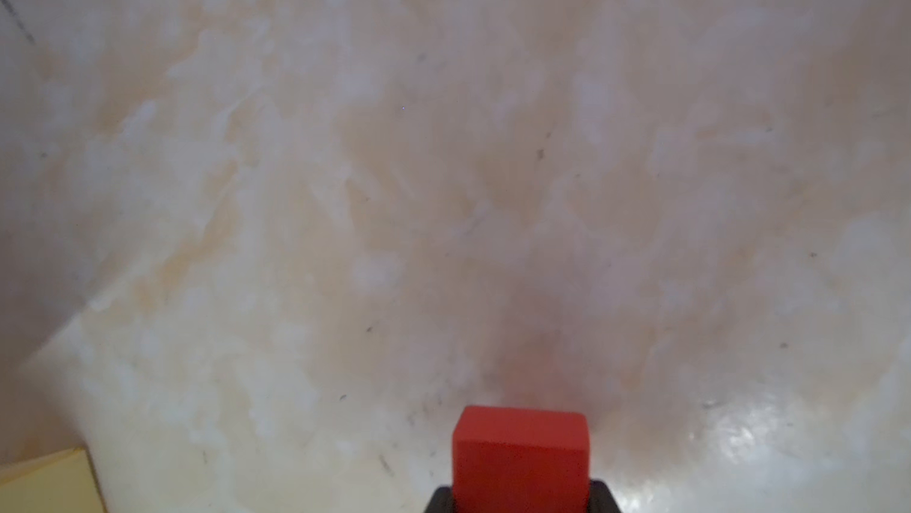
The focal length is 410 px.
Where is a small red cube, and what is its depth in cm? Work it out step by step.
Pixel: (519, 450)
Opposite edges: (453, 488), (588, 496)
Apparent size = √((588 - 453)² + (496 - 488)²) = 135 px
Actual size ≈ 2.7 cm
Depth = focal length × actual size / apparent size = 410 × 2.7 / 135 = 8.2 cm
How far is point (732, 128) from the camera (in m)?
0.104
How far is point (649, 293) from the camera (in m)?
0.111
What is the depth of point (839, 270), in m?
0.104
